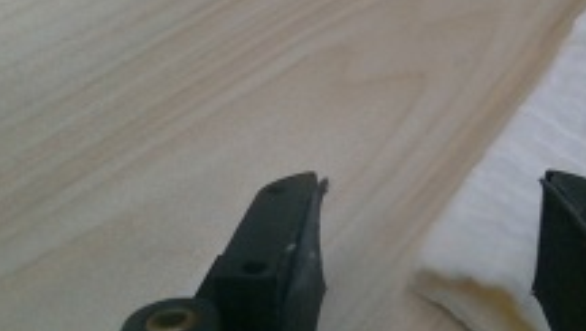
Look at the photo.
- viewer distance to the point at (286, 4) (cm): 18
- the point at (63, 31) camera range (cm): 16
- distance from the point at (71, 313) to the point at (378, 267) (cm): 7
- which nearer the point at (348, 139) vs the point at (71, 313): point at (71, 313)
- the point at (508, 166) z-depth (cm): 15
- camera depth of the point at (378, 267) (cm): 14
- the point at (386, 204) depth estimate (cm): 15
